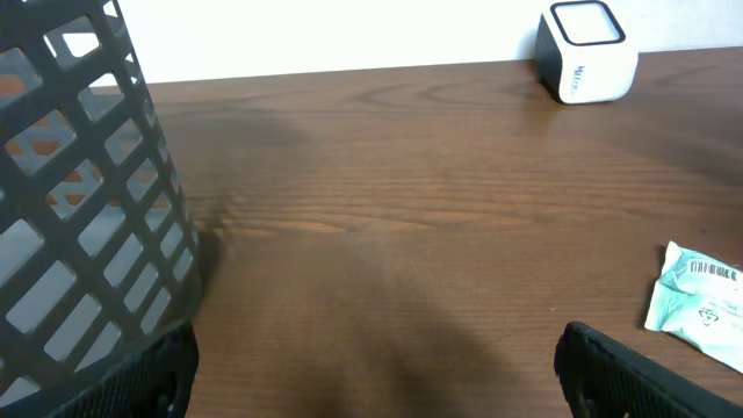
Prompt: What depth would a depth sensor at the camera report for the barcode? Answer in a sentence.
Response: From the viewpoint of this photo, the barcode is 25.6 cm away.

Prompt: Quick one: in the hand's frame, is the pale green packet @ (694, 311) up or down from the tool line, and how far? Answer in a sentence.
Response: The TCP, moving up or down in the gripper's own frame to center on the pale green packet @ (694, 311), needs to go 8.9 cm down.

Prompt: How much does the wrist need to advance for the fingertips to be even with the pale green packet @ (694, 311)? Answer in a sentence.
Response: The forward offset of the pale green packet @ (694, 311) from the gripper's fingertips along the approach axis is 11.2 cm.

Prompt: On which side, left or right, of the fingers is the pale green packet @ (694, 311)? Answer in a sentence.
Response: In the photo, the pale green packet @ (694, 311) is found to the right of the gripper.

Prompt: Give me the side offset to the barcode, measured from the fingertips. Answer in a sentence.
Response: Measured left/right from the fingertips, the barcode sits 22.3 cm to the right.

